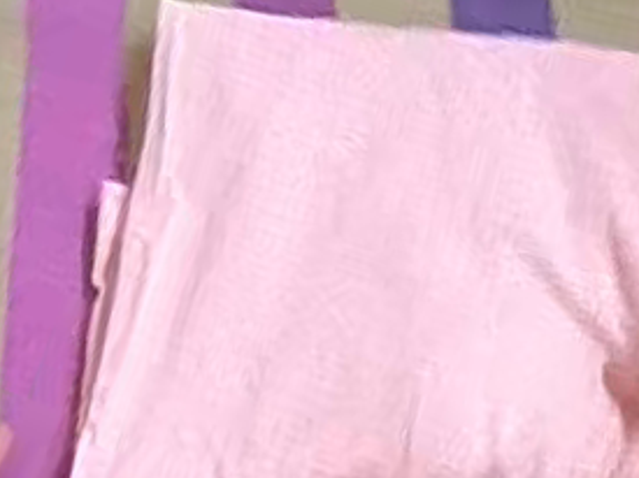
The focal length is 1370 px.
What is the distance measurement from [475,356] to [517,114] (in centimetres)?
10.0

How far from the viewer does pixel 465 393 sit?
1.541 feet

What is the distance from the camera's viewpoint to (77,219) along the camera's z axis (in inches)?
21.46

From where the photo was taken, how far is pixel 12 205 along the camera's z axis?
54.9cm

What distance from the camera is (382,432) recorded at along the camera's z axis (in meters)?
0.471

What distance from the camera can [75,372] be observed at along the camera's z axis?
0.521 meters

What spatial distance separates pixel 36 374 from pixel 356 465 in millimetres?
132

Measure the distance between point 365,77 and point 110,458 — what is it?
0.553 ft

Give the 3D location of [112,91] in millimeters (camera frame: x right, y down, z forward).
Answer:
(-85, -61, 568)

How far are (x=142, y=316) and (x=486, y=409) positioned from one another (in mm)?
131

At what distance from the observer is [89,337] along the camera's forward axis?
1.711 ft

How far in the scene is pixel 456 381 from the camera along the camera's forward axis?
47.2 cm

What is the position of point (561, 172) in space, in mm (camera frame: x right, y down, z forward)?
(89, -24, 505)

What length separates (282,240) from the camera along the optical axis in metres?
0.503

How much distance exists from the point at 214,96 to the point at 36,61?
92 mm

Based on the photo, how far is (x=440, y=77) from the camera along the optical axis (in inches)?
20.73

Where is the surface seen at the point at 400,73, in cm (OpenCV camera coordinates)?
(3.1, -6.4, 52.8)

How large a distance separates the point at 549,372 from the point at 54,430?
0.182 m
